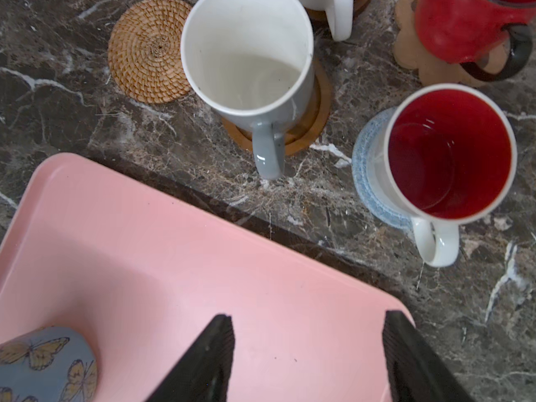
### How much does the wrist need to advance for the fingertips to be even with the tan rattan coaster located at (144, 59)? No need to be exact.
24cm

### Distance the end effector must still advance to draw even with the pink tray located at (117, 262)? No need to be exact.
14cm

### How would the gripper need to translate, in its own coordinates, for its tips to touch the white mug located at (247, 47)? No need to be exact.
left by 5cm / up by 7cm / forward by 18cm

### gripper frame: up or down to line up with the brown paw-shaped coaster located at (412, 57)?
up

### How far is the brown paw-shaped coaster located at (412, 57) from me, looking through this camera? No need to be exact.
27cm

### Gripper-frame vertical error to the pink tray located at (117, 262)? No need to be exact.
down by 11cm

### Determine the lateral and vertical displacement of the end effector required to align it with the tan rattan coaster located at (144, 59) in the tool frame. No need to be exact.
left by 16cm / up by 5cm

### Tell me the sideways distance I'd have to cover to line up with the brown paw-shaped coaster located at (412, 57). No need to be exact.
right by 10cm

